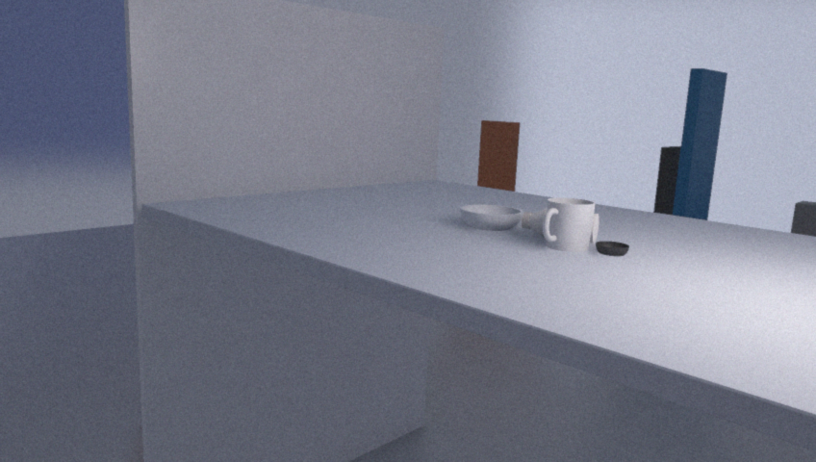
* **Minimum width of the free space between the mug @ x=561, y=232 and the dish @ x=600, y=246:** 0.01 meters
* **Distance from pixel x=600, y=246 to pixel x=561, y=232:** 0.07 meters
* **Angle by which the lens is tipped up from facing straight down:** 79 degrees
